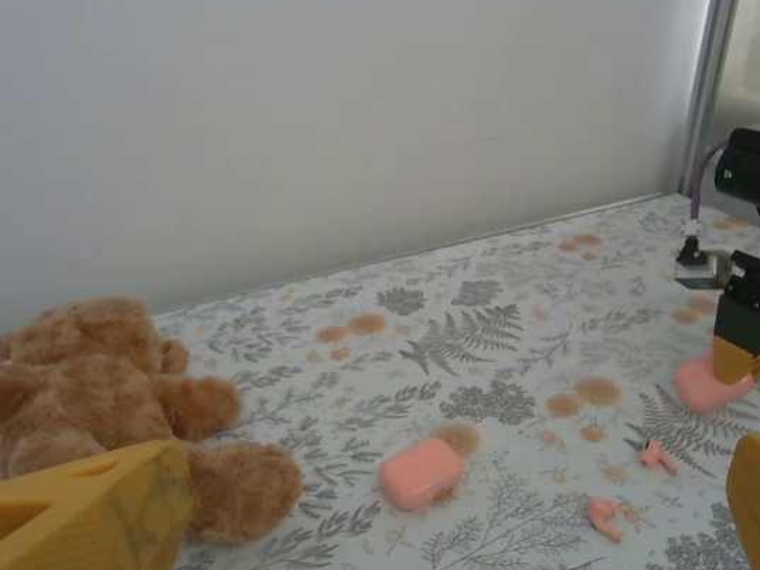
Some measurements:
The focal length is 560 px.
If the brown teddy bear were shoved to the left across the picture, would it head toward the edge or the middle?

the edge

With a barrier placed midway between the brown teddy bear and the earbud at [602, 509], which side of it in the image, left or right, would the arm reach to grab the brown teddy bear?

left

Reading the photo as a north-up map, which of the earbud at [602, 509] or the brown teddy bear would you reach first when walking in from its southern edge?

the earbud

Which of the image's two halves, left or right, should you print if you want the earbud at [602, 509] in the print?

right

